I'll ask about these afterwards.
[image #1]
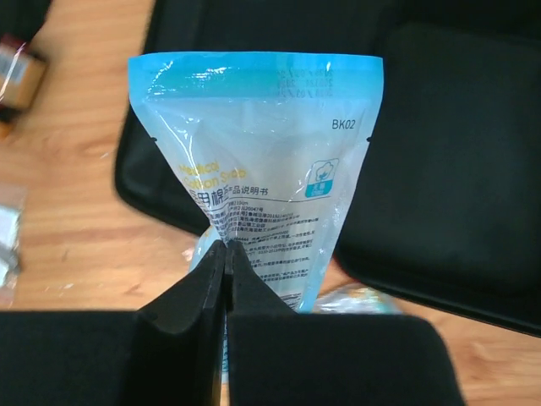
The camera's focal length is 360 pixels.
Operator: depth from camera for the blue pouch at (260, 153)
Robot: Approximately 0.140 m
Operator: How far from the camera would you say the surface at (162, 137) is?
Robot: Approximately 0.133 m
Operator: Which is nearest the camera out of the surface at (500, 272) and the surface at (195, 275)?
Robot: The surface at (195, 275)
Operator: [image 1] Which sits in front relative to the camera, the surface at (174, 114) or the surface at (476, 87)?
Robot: The surface at (174, 114)
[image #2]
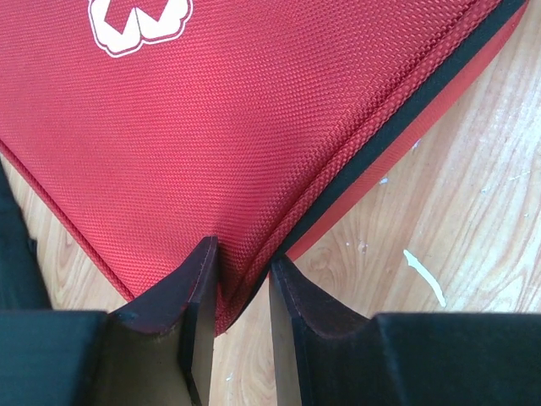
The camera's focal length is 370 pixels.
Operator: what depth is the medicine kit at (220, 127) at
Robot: Approximately 0.128 m
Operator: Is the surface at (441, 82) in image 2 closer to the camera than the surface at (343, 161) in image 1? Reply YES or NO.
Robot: YES
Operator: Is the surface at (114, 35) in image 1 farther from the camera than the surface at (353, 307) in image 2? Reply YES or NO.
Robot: YES
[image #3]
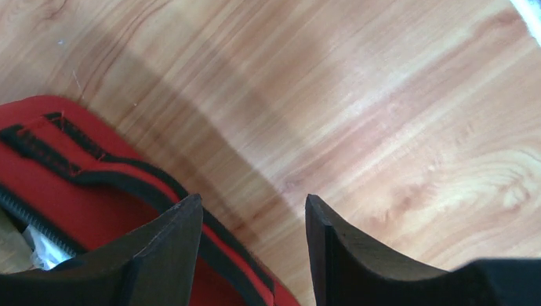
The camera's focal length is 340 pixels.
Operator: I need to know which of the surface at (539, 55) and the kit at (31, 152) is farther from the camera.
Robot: The surface at (539, 55)
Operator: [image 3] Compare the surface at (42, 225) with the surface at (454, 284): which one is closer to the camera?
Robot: The surface at (454, 284)
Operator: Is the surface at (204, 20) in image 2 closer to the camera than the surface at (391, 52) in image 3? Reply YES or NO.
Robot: YES
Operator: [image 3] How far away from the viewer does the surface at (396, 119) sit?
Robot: Approximately 0.189 m
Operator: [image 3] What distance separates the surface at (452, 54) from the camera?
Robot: Approximately 0.175 m
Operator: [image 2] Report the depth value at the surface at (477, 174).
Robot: Approximately 0.187 m
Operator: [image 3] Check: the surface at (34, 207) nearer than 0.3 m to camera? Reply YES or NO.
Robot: YES
